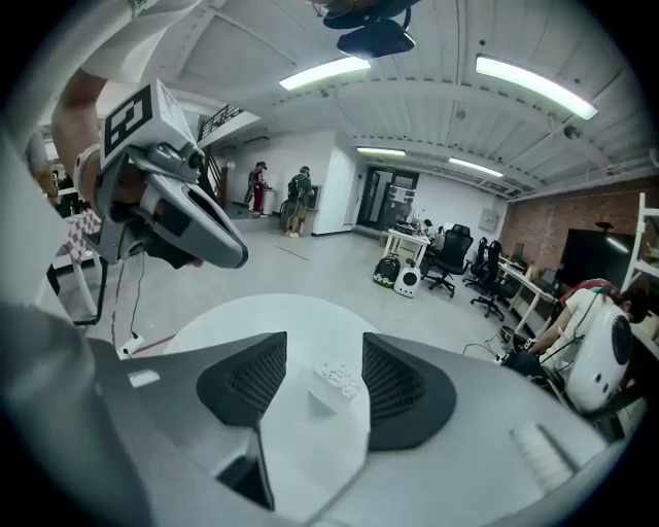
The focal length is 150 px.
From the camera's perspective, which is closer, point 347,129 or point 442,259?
point 442,259

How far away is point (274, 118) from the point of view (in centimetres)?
265.3

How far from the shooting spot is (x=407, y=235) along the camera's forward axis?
2000mm

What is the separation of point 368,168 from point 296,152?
8.078ft

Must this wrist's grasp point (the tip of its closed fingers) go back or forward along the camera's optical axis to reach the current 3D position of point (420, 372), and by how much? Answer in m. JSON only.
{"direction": "back", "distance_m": 0.060}

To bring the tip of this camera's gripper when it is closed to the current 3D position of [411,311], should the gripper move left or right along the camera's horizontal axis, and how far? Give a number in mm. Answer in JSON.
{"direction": "right", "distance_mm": 962}

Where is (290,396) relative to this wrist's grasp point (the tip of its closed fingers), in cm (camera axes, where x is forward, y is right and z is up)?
(12.6, -6.1, -20.5)

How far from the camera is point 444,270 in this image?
211.6cm

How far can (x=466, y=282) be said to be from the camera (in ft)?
9.31

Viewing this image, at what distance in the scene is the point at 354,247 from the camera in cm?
364.3

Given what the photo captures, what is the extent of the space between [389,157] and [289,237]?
138.29 inches

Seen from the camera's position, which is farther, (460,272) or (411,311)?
(460,272)

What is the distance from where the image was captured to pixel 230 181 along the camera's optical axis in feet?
17.84

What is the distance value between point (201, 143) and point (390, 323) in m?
8.60

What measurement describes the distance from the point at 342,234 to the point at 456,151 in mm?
3682

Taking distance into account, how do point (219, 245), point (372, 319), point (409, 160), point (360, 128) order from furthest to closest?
point (409, 160)
point (360, 128)
point (372, 319)
point (219, 245)

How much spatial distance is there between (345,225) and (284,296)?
4606 mm

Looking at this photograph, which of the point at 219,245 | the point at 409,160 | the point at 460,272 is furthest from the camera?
the point at 409,160

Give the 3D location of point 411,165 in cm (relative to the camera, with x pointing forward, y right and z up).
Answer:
(378.6, 242.2, 273.1)

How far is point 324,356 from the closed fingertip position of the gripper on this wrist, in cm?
27.9

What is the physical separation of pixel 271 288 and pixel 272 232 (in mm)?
2425

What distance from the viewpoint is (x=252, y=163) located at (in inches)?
177.81

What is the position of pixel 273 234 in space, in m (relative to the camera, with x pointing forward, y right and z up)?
(3.472, -1.249, 0.590)

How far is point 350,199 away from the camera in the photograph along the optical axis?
178.60 inches

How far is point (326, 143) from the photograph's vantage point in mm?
3135

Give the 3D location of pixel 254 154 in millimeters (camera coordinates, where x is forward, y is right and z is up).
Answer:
(4399, -2441, 3531)

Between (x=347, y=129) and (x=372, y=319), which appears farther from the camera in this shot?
(x=347, y=129)
